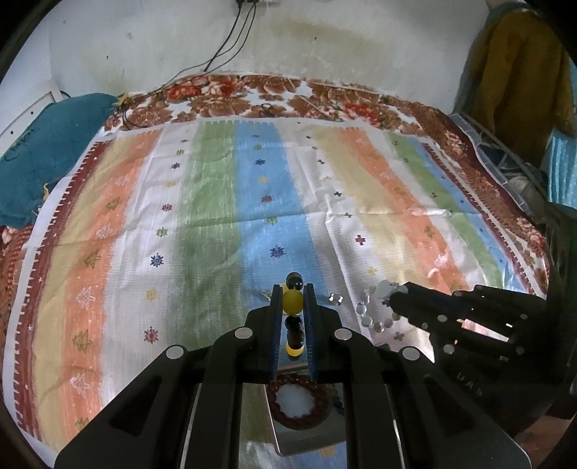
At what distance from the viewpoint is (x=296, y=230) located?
0.366 meters

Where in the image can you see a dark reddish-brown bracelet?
[299,403]

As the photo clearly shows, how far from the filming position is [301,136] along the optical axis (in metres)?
0.565

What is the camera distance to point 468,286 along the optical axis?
1.136 ft

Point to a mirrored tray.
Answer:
(309, 433)

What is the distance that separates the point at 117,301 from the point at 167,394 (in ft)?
0.943

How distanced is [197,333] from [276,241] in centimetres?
18.3

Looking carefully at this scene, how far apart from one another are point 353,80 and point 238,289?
0.997 meters

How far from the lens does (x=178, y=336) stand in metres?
0.229

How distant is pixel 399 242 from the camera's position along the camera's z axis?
38.2 cm

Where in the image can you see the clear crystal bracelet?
(375, 310)

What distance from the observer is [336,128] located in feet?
2.118

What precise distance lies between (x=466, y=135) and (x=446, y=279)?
101.7 cm

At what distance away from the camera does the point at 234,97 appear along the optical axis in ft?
2.189

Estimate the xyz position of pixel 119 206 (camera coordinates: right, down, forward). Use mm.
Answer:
(-339, -63, 336)

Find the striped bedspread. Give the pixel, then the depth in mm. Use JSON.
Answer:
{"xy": [216, 224], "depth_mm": 353}

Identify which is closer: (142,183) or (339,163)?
(142,183)

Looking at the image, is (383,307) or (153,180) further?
(153,180)

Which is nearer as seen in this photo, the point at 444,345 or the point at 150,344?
the point at 444,345

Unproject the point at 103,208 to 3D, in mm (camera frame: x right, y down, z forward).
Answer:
(-383, -61, 324)

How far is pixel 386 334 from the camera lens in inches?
10.76
